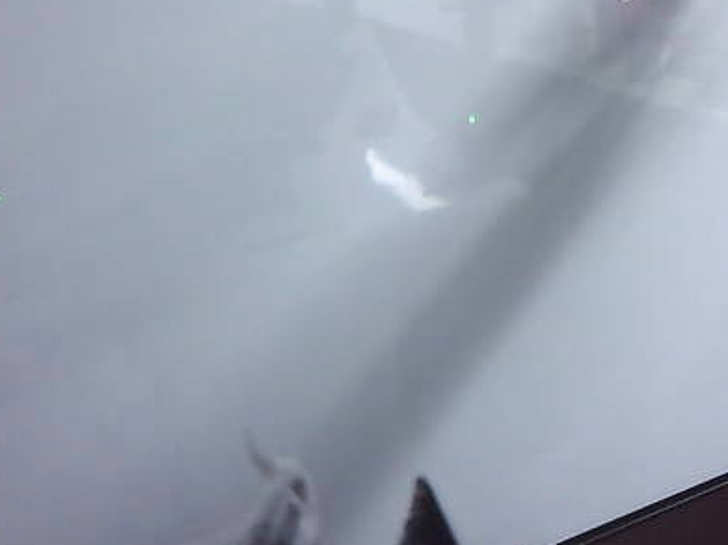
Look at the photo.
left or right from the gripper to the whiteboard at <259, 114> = left
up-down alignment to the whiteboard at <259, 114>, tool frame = down 4.4in
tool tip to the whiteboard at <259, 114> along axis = 13.6in
